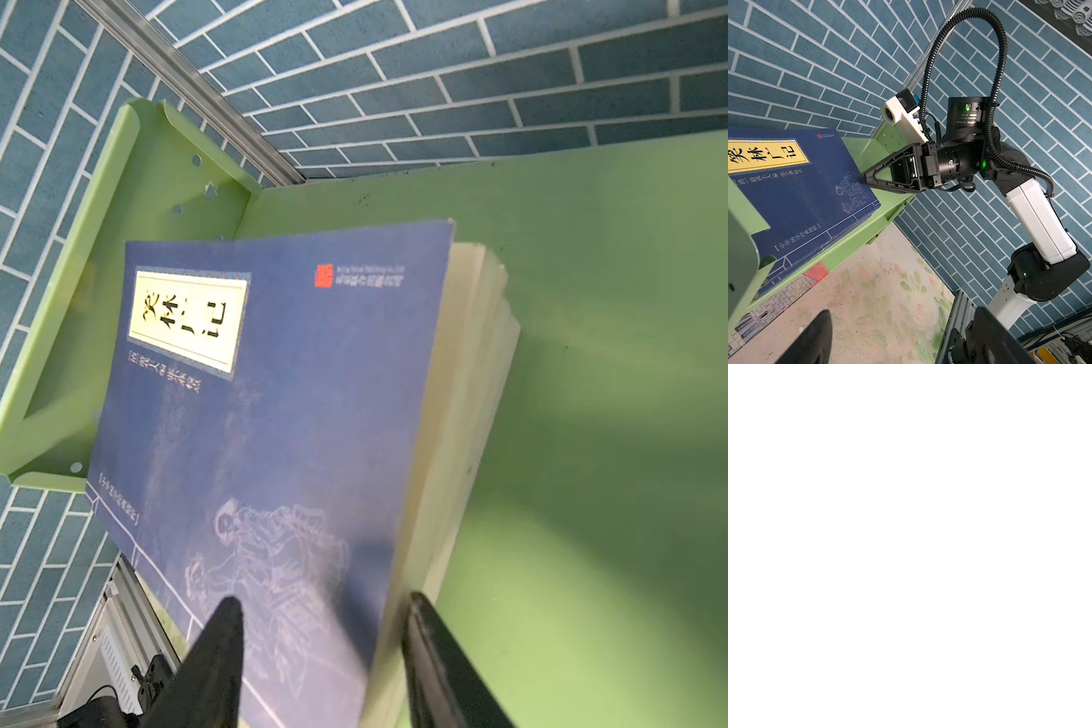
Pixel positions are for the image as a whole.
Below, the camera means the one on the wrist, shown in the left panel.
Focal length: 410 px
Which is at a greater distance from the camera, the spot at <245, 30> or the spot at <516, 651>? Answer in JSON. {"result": "spot at <245, 30>"}
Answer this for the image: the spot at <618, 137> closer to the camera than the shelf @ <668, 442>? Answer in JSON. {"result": false}
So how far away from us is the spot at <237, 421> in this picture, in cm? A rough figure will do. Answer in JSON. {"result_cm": 13}
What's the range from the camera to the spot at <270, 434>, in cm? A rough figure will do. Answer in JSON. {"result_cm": 12}
